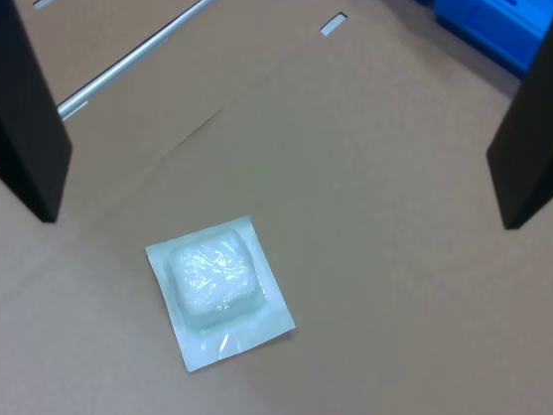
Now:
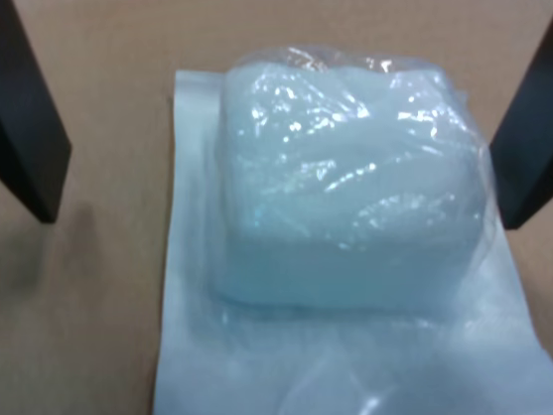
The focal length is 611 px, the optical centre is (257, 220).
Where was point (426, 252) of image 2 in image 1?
[243, 301]
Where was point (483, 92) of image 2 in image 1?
[257, 206]
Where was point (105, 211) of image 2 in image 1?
[145, 311]
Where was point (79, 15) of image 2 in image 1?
[97, 231]
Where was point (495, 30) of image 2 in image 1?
[257, 168]
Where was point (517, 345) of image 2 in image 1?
[280, 309]
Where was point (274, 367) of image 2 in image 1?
[213, 342]
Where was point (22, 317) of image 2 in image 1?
[137, 354]
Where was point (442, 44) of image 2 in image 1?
[237, 185]
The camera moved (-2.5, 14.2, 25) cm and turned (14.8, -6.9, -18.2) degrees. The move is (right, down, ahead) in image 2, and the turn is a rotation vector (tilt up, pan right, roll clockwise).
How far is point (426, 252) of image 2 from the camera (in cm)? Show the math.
In image 1: (243, 301)
Lens distortion: small
Without the rotation = (243, 301) rotated by (-14.8, 6.9, 18.2) degrees = (265, 472)
Parallax in y = 472 - 252 = 220 px
Pixels from centre = 472 - 220 = 252 px
Depth = (focal length × move down - pixels from centre × move ahead) / parallax = (611 × 14.2 - 252 × 25) / 220 = (8676.2 - 6300) / 220 = 2376.2 / 220 = 10.8 cm
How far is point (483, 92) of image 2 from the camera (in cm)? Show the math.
In image 1: (257, 206)
Lens distortion: small
Without the rotation = (257, 206) rotated by (-14.8, 6.9, 18.2) degrees = (310, 377)
Parallax in y = 377 - 92 = 285 px
Pixels from centre = 377 - 220 = 157 px
Depth = (focal length × move down - pixels from centre × move ahead) / parallax = (611 × 14.2 - 157 × 25) / 285 = (8676.2 - 3925) / 285 = 4751.2 / 285 = 16.7 cm
